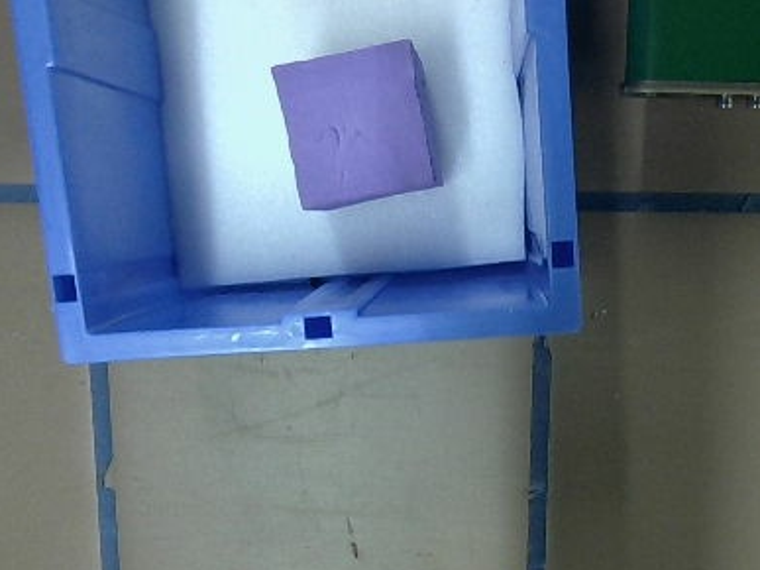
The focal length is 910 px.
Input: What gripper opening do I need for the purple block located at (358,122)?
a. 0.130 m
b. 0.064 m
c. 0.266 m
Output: b
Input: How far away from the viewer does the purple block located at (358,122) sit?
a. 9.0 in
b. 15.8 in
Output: b
